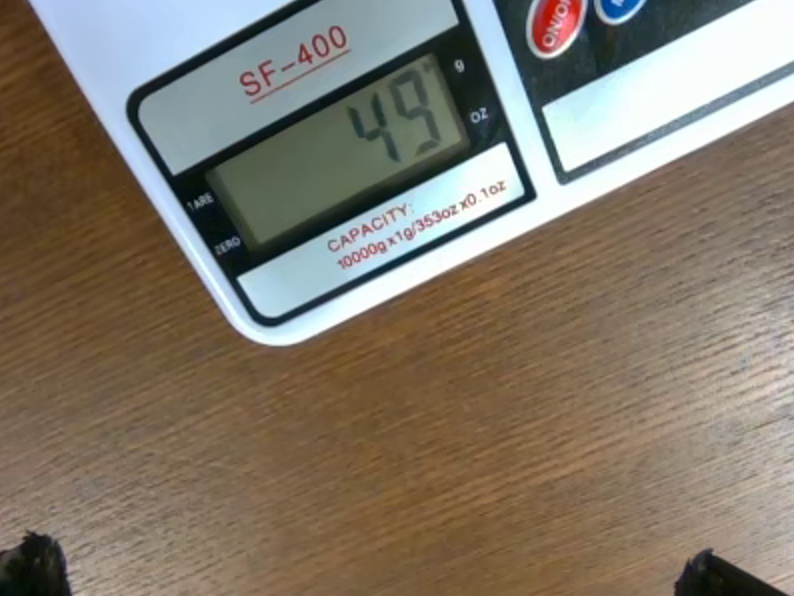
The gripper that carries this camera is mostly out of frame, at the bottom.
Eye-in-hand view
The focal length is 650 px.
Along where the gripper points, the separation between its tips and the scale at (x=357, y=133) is 2.7 in.
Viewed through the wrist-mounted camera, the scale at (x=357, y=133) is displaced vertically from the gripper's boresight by 2.2 in up.
